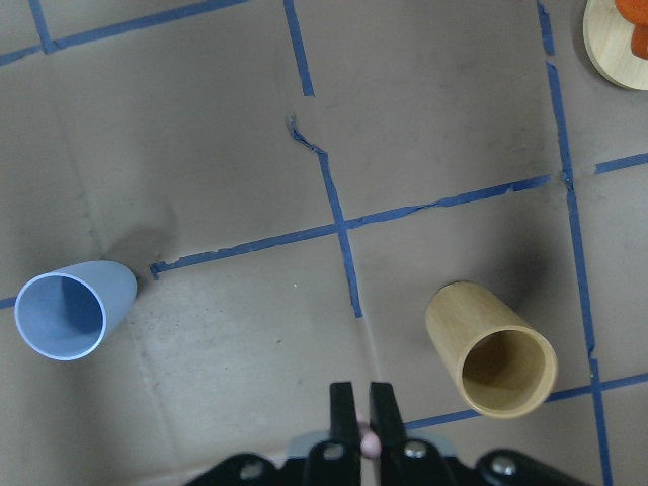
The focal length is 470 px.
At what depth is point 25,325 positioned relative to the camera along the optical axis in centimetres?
40.6

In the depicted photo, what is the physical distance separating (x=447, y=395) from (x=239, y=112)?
0.376 m

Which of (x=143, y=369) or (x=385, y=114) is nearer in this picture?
(x=385, y=114)

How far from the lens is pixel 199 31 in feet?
1.484

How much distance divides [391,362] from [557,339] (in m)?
0.181

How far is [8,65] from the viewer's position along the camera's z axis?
1.508 feet

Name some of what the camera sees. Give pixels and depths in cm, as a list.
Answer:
- cup (72, 309): 46.7 cm

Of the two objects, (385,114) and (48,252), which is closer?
(385,114)

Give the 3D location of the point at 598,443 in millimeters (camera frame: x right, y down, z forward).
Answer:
(306, 233, 530)

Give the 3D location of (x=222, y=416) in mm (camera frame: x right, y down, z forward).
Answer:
(-122, 200, 528)

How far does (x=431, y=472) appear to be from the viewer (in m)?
0.105

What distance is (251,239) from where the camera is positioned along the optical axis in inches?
19.29

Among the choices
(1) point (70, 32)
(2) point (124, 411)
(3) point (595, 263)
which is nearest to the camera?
(1) point (70, 32)

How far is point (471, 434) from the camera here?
20.83 inches

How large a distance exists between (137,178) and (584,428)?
56.1 centimetres

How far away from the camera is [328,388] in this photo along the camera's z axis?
1.752ft

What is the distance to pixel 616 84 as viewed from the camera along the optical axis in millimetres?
457

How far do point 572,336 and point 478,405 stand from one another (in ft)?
0.618
